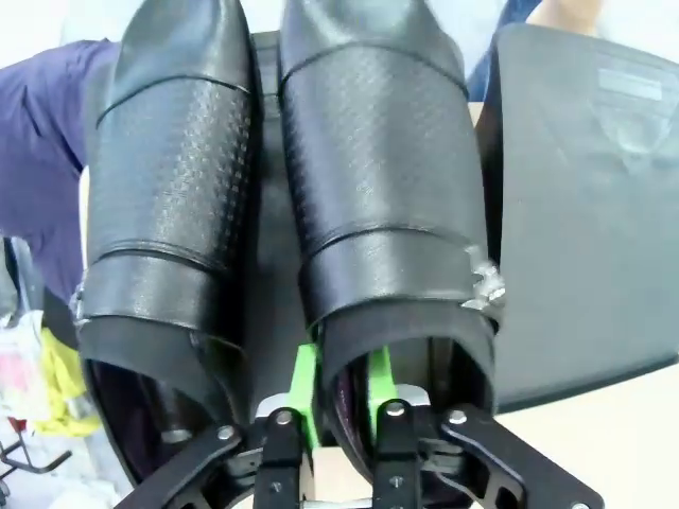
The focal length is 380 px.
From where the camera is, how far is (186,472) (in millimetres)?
85

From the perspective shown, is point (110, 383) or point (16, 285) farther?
point (16, 285)

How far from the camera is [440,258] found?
12.3 cm

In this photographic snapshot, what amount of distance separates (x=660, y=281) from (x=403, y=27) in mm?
265

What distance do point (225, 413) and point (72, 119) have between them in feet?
1.822

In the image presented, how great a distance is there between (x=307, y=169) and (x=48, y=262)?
900 millimetres

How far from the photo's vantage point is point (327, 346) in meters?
0.119

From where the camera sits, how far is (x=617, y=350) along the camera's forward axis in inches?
9.44

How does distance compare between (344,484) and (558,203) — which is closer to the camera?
(558,203)

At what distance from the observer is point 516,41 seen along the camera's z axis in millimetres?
178

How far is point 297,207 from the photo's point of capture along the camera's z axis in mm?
145

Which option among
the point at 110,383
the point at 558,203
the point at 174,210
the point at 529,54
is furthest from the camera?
the point at 558,203

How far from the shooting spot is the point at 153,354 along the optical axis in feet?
0.389

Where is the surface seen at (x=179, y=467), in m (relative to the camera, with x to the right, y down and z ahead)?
(-0.043, 0.056, 0.087)

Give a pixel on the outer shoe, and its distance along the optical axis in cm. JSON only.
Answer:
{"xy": [170, 180], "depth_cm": 13.8}

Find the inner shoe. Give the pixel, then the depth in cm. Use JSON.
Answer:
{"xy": [372, 160], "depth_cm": 13.1}

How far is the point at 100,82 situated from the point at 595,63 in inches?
11.59

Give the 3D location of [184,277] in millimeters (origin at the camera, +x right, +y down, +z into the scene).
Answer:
(-55, 6, 128)

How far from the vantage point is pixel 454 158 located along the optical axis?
142 millimetres
